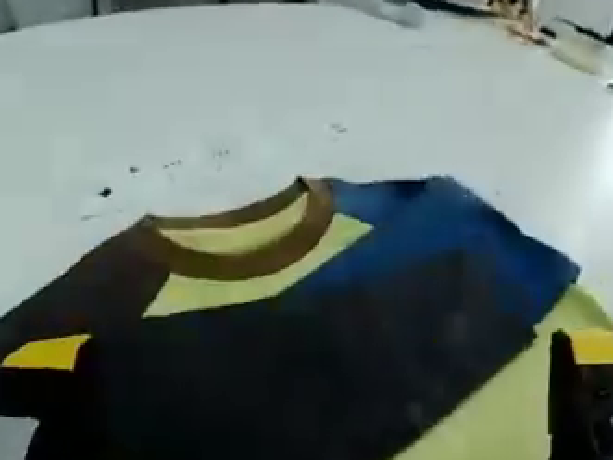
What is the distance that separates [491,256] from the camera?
25.1 centimetres

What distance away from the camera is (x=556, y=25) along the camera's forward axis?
1.381 metres

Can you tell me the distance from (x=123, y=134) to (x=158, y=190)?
0.092 meters

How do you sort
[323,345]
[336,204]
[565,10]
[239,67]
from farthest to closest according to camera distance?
[565,10]
[239,67]
[336,204]
[323,345]

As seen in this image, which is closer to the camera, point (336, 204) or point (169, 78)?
point (336, 204)

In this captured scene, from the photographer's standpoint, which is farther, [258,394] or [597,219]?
[597,219]

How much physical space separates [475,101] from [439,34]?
17.70 inches

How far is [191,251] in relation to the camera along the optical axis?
0.741 feet

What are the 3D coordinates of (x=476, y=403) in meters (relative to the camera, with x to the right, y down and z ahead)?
(0.085, 0.093, 0.176)

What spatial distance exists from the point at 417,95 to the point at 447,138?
0.373ft

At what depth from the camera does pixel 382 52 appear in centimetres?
60.7

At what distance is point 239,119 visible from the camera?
36.5 centimetres

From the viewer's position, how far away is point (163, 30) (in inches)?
22.42

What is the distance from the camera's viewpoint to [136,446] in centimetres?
13.9

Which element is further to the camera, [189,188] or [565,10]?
[565,10]

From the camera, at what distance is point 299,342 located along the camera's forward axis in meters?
0.194

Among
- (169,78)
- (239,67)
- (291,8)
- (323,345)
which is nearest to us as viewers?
(323,345)

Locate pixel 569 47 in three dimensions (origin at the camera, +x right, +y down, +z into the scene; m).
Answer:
(0.941, -0.613, 1.058)

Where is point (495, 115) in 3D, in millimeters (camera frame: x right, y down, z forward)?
(255, -147, 470)

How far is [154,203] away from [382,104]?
0.963ft

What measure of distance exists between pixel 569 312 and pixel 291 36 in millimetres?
591

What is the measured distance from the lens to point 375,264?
0.787 ft

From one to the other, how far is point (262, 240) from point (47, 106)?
29.8 centimetres
